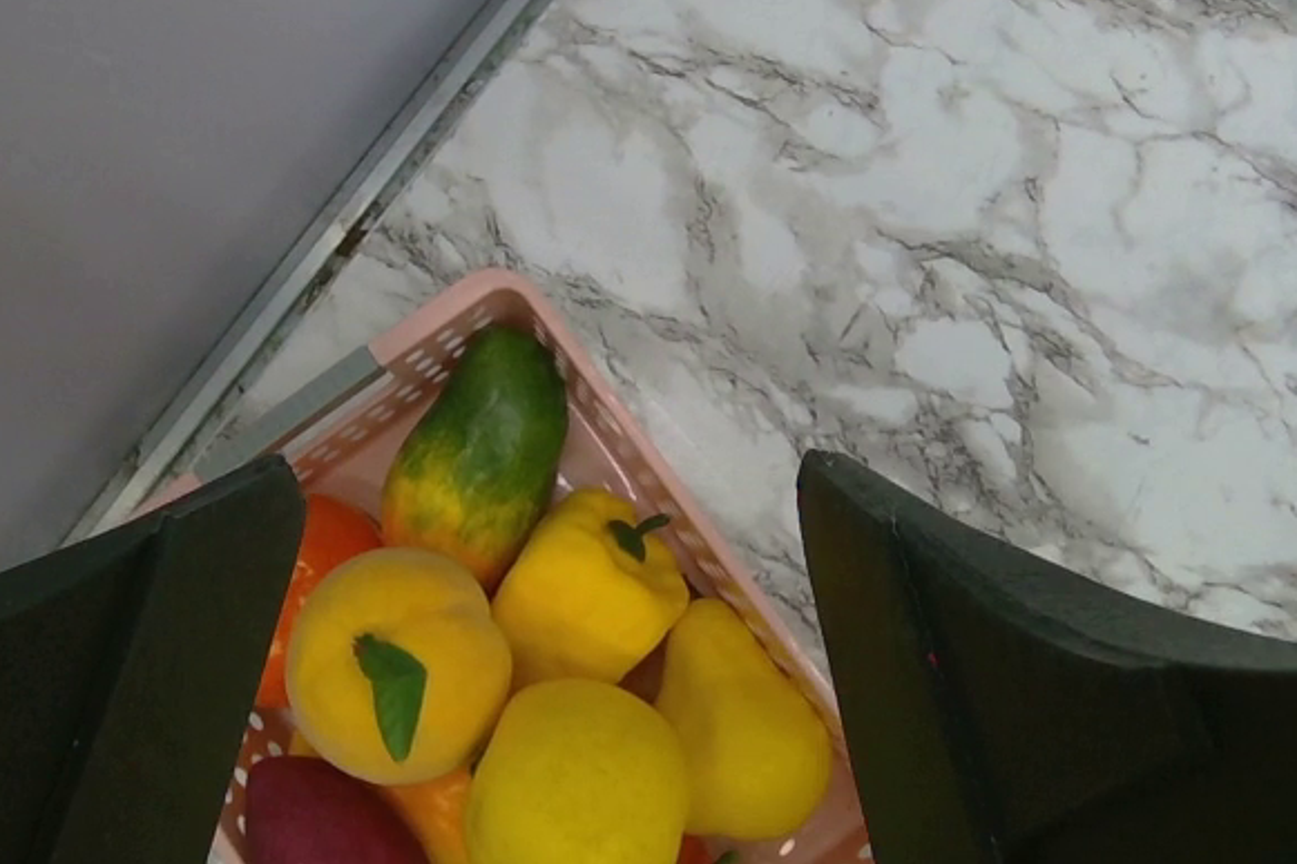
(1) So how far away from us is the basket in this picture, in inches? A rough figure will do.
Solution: 14 inches
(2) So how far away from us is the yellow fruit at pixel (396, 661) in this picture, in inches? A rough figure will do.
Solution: 11 inches
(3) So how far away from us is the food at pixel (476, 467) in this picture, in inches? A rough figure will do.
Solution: 14 inches
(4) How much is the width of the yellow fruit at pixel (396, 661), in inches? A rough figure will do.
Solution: 3 inches
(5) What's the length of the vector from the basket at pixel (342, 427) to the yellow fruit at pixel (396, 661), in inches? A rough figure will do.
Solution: 5 inches
